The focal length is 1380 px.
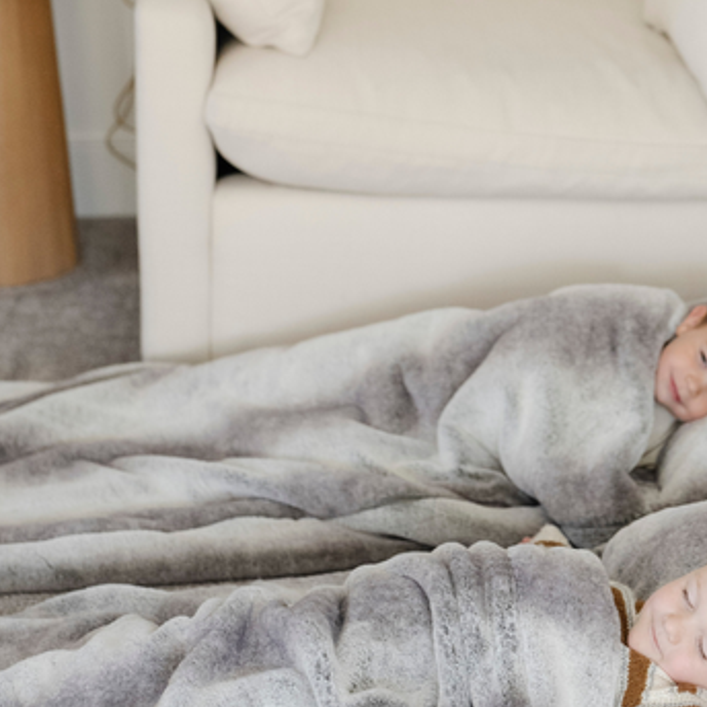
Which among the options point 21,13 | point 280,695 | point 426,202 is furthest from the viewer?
point 21,13

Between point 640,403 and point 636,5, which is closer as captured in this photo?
point 640,403

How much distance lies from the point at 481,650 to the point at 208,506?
59cm

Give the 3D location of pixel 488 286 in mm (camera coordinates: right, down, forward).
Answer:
(214, -106, 2191)

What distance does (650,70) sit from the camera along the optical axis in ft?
7.14

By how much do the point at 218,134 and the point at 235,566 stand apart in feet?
2.25

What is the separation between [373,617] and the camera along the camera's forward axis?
54.7 inches

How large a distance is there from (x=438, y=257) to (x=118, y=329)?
66 centimetres

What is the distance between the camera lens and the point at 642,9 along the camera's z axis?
2442mm

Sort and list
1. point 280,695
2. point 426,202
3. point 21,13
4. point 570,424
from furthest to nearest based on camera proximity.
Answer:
point 21,13 > point 426,202 > point 570,424 > point 280,695

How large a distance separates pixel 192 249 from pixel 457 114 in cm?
46

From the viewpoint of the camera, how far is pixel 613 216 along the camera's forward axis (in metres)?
2.17

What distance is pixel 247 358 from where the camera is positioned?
2049mm

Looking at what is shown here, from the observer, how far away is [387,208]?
2152mm

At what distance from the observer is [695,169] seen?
2.11 metres

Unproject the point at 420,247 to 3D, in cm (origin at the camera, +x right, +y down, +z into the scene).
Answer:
(11, -17, 217)

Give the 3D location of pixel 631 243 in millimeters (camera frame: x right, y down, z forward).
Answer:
(444, -176, 2186)

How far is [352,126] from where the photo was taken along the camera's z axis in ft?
6.80

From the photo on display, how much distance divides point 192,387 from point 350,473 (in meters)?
0.32

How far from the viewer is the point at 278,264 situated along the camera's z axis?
2.17 metres

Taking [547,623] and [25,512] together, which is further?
[25,512]

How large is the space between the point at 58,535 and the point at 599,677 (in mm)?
760

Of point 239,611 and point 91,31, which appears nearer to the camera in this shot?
point 239,611
